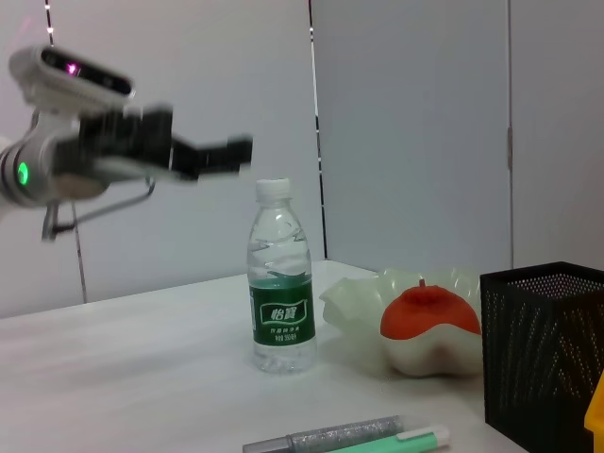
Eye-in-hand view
closest to cam between pixel (568,306) and pixel (132,302)? Pixel (568,306) is closer to the camera.
Give me the depth of pixel (84,382). (Unit: cm) A rough figure will do. 55 cm.
Please report the distance between the lens and pixel (497,430). (Unit: cm) A rough figure will do. About 41 cm from the camera.
Given 56 cm, is pixel (411,211) nearer the camera than that? No.
